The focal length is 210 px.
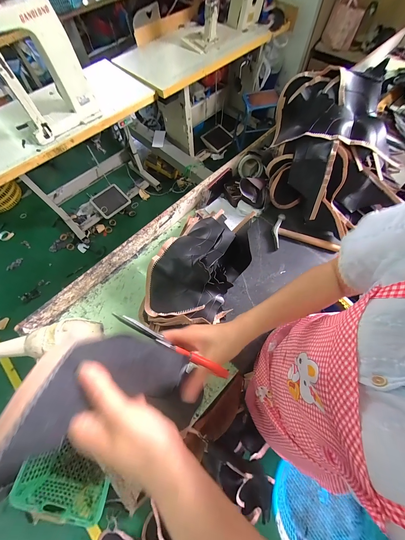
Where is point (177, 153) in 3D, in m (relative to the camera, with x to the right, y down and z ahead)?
(-0.193, -0.911, 1.635)

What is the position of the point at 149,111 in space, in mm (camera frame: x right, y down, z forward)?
(-518, -1548, 2044)

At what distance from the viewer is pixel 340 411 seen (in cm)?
22.1

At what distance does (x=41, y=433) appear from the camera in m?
0.160

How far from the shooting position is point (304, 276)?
0.385m

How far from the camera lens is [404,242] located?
24.7 cm

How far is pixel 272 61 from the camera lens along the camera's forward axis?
1.681 metres

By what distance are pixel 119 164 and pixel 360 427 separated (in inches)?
79.42

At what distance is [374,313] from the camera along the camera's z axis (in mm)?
218

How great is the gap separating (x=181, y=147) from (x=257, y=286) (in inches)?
57.16

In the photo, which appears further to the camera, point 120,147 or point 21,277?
point 120,147

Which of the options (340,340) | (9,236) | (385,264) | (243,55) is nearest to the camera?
(340,340)

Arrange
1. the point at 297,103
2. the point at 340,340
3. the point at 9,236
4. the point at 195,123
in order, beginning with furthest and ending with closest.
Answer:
the point at 195,123 → the point at 9,236 → the point at 297,103 → the point at 340,340

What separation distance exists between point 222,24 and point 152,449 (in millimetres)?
1947

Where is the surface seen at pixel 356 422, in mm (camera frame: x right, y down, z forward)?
(147, 146, 199)

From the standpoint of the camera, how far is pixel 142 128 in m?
1.739

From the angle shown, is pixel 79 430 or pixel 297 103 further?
pixel 297 103

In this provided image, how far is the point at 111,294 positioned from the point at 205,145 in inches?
70.10

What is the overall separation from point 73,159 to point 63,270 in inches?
42.81

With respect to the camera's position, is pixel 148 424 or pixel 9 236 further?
pixel 9 236

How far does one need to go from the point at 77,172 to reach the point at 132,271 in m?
1.895

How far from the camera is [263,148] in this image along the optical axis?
91.3 centimetres

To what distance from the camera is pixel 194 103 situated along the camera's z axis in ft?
5.735
